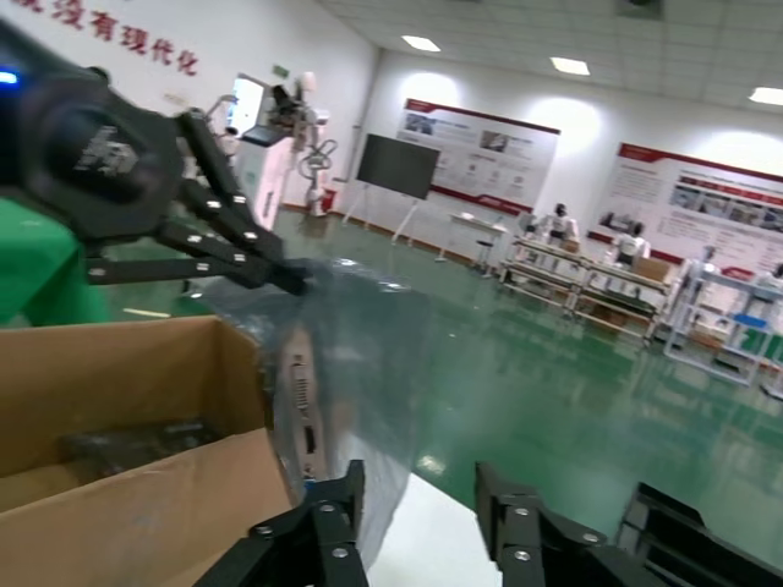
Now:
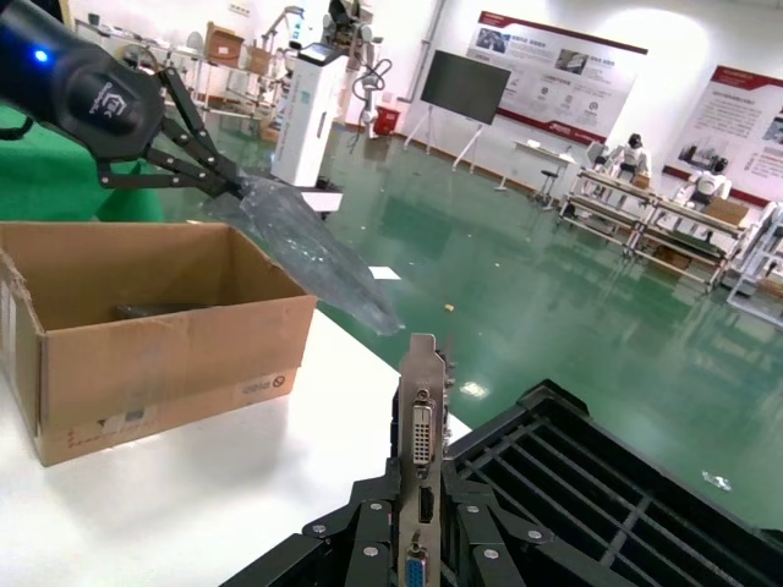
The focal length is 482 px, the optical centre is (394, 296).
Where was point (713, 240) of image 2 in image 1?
[642, 297]
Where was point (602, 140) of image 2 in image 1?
[529, 210]
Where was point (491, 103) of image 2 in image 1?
[424, 180]
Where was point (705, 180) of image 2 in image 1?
[627, 242]
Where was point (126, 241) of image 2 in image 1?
[85, 349]
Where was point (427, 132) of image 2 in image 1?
[364, 209]
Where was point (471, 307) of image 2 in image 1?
[434, 382]
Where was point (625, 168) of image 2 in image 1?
[554, 234]
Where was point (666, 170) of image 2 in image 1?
[590, 235]
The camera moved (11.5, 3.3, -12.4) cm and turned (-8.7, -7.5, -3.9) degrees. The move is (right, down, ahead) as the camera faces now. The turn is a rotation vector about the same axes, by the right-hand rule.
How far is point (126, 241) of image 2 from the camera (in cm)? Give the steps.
In image 1: (85, 349)
Lens distortion: small
Without the rotation = (85, 349) rotated by (8.7, 7.5, 3.9) degrees = (168, 257)
Disparity in x = 168 - 126 = 42 px
Pixels from centre = 168 - 394 = -226 px
Depth = (focal length * move right - pixels from centre * move ahead) / disparity = (482 * 11.5 - (-226) * (-12.4)) / 42 = (5543 - 2802.4) / 42 = 2740.6 / 42 = 65.3 cm
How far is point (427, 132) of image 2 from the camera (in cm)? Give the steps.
In image 1: (364, 209)
Lens distortion: small
Without the rotation = (364, 209) rotated by (8.7, 7.5, 3.9) degrees = (436, 131)
Disparity in x = 436 - 427 = 9 px, too small to triangulate
Depth ≈ 746.5 cm
